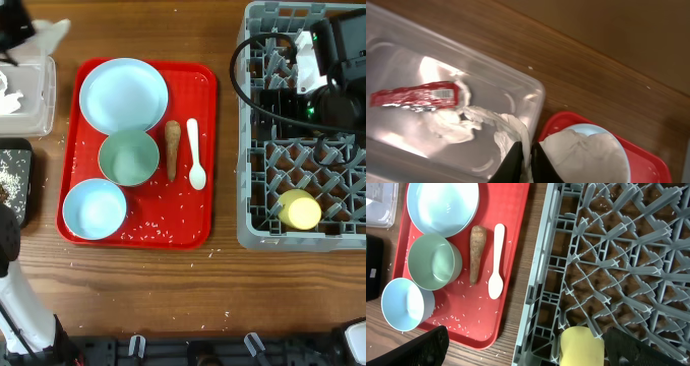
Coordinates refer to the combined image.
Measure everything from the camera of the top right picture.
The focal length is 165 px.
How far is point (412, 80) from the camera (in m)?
0.287
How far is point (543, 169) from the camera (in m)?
0.063
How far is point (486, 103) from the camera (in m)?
0.306
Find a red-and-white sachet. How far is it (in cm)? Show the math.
Pixel: (417, 95)
Endpoints: (413, 86), (417, 111)
Span in the image = √((417 - 413)² + (111 - 86)²) = 25 px
Actual span ≈ 4.2 cm
Depth = focal length · actual span / span in the image = 165 · 4.2 / 25 = 27.7 cm
